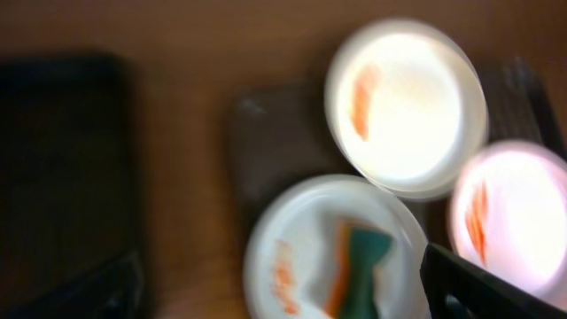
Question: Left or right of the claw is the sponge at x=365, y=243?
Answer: right

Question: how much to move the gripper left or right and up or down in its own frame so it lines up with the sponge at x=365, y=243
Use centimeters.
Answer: right: 8 cm; down: 13 cm

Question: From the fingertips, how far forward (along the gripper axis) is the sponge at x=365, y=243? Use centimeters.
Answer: 15 cm

